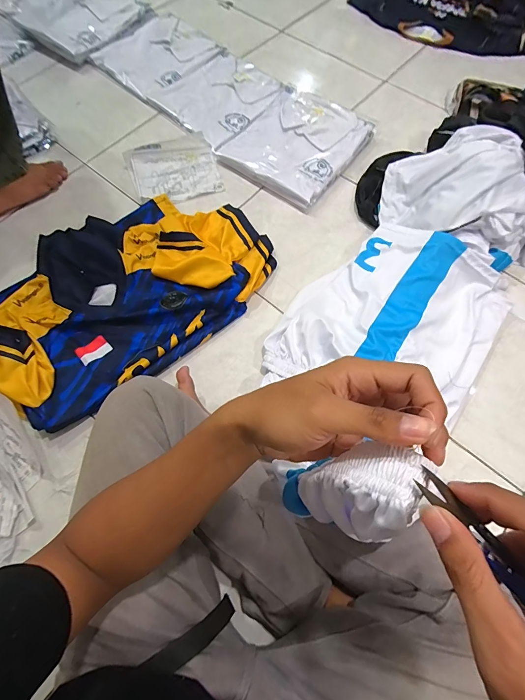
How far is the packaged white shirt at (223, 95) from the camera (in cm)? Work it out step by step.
Endpoints: (149, 99), (281, 88)
Actual size ≈ 36.5 cm
Apparent size = √((281 - 149)² + (99 - 88)²) = 132 px
Focal length ≈ 330 px
Distance from the camera = focal length · actual size / apparent size = 330 · 36.5 / 132 = 91.2 cm
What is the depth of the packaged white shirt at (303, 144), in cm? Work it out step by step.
Endpoints: (334, 104), (261, 187)
Actual size ≈ 28.5 cm
Apparent size = √((334 - 261)² + (187 - 104)²) = 111 px
Distance from the camera = focal length · actual size / apparent size = 330 · 28.5 / 111 = 84.7 cm
